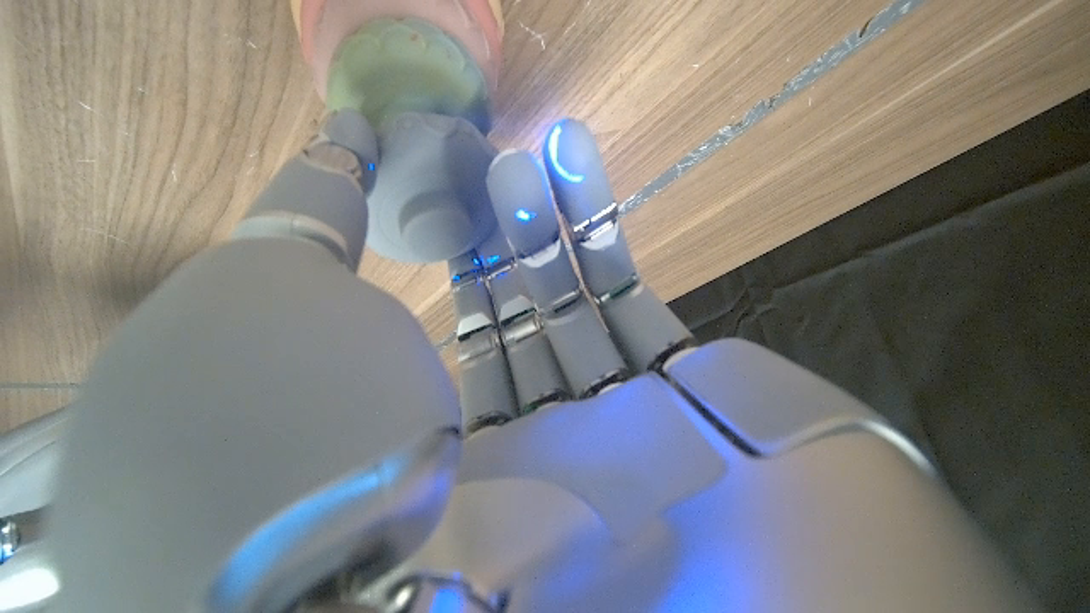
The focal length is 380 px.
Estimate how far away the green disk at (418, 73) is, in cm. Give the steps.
Physical size ≈ 5.5 cm
Edges: (329, 69), (484, 77)
Size in the image = √((484 - 329)² + (77 - 69)²) = 155 px
Depth = focal length × physical size / size in the image = 380 × 5.5 / 155 = 13.5 cm
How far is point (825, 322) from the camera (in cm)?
44.9
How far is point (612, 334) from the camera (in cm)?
10.7
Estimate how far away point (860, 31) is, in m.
0.241
